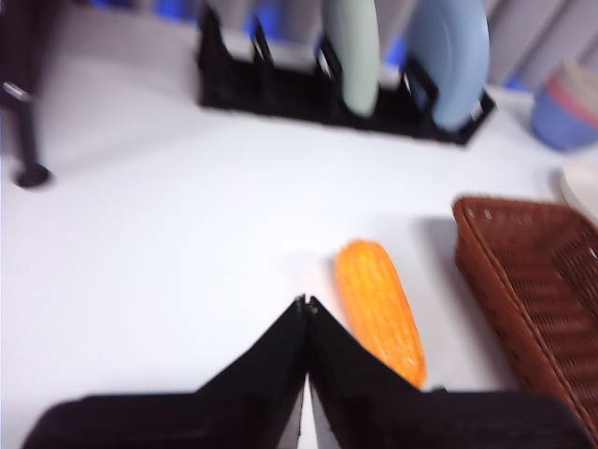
Q1. Depth-wise, which is further back, the point at (562, 26) or the corn at (378, 310)?
A1. The point at (562, 26).

Q2. Check: the point at (117, 174) nearer than 20 cm to camera?
A2. No.

Q3. Estimate the distance from the camera to the point at (482, 336).
A3. 40.6 cm.

Q4. Seen from the camera, which is farther off, the point at (34, 149) or the point at (215, 113)?
A4. The point at (215, 113).

Q5. What's the distance between the point at (562, 26) and the corn at (378, 310)?
A5. 78.8 cm.

Q6. Tell me the distance between the camera and the point at (150, 223).
A6. 37.5 cm.

